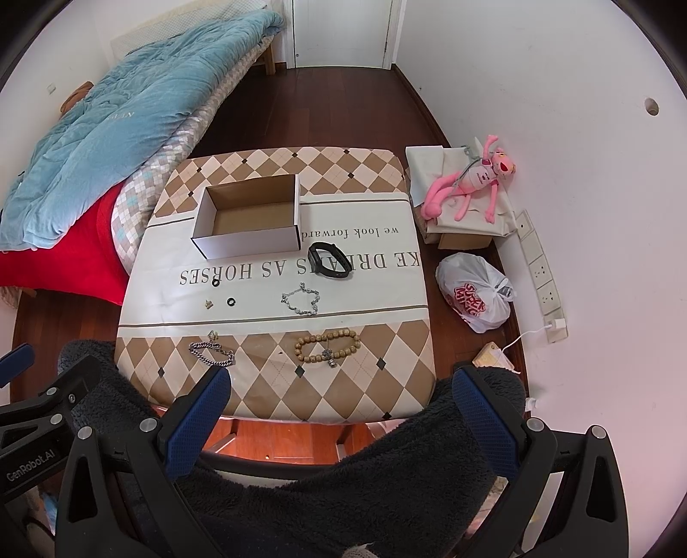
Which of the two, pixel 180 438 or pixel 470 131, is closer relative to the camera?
pixel 180 438

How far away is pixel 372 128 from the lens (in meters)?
1.334

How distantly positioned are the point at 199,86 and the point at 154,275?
673 mm

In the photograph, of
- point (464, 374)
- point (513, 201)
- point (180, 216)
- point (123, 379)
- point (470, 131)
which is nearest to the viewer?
point (464, 374)

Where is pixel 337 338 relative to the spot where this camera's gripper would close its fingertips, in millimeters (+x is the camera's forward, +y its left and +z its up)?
(272, 7, -34)

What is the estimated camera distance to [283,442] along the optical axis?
2.328 feet

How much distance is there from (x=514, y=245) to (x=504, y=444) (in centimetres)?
96.3

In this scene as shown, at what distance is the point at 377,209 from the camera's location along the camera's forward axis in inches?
19.77

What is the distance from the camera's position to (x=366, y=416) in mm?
359

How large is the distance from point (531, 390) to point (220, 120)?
218.2 centimetres

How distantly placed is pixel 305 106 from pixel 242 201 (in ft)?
4.616

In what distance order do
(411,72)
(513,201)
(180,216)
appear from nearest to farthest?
(180,216) → (513,201) → (411,72)

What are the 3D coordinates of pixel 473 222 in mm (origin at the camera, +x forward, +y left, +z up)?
(822, -462, 245)

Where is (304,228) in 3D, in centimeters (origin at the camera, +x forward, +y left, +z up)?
(47.6, 6.9, 11.7)

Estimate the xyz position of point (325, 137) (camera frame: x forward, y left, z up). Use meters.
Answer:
(1.277, 0.087, 0.851)

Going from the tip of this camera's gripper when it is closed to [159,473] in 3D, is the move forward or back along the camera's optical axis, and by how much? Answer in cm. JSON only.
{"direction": "back", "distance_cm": 8.5}

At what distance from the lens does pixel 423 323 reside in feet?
1.365

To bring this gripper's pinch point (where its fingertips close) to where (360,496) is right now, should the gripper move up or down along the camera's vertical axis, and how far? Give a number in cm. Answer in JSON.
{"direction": "down", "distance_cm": 21.1}

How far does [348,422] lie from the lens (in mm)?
361

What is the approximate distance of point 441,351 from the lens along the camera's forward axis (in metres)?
0.858

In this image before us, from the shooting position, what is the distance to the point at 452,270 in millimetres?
855

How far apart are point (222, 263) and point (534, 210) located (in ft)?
2.969

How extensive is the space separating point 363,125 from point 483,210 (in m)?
0.928

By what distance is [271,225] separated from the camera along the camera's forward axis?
472 millimetres

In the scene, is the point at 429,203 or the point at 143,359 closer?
the point at 143,359

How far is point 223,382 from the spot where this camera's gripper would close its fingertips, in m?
0.059
